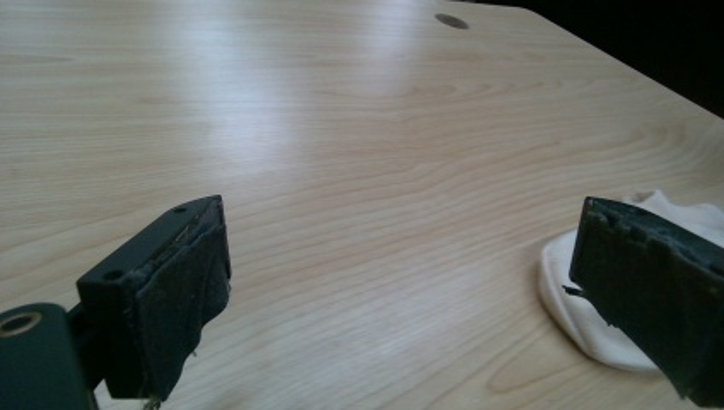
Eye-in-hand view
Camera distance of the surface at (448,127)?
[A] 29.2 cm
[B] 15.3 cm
[A] 29.2 cm
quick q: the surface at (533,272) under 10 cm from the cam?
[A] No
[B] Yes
[A] No
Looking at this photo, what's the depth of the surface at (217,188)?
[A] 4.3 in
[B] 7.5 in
[B] 7.5 in
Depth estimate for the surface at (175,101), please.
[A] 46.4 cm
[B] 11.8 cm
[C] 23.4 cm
[C] 23.4 cm
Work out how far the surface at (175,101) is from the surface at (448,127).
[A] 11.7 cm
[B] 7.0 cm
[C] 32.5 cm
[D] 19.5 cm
[D] 19.5 cm
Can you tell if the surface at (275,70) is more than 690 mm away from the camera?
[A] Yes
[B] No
[B] No
